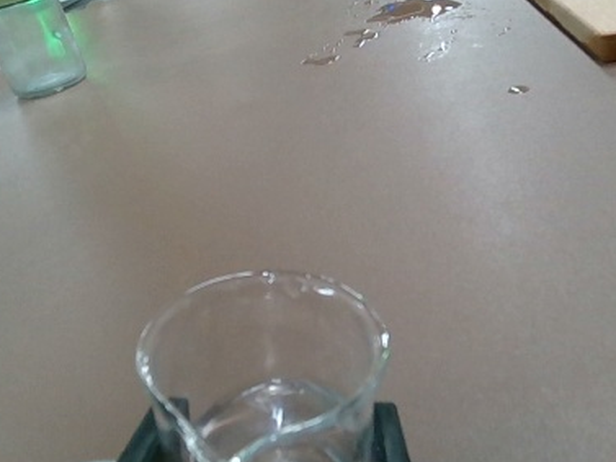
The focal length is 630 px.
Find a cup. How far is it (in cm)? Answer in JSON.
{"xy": [262, 366], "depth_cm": 18.1}
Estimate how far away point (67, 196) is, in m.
0.366
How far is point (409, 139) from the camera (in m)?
0.335
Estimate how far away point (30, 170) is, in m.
0.418
